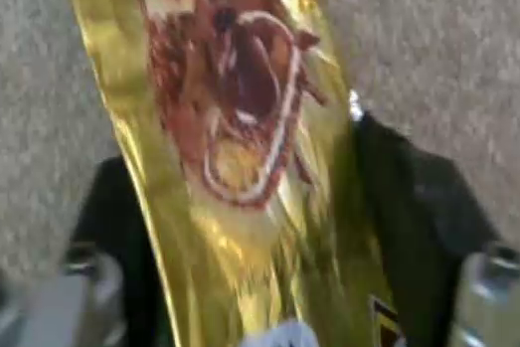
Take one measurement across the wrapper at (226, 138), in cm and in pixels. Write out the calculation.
Physical size ≈ 5.3 cm
Endpoints: (129, 167), (348, 103)
Apparent size = sqrt((348 - 129)^2 + (167 - 103)^2) = 228 px
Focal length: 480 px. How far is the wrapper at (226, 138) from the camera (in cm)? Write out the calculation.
Depth = focal length * physical size / apparent size = 480 * 5.3 / 228 = 11.2 cm
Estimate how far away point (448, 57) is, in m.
0.127
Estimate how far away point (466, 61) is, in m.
0.127
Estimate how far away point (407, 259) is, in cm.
9.8
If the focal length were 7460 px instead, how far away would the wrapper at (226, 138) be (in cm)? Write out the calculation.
Depth = focal length * physical size / apparent size = 7460 * 5.3 / 228 = 173.4 cm
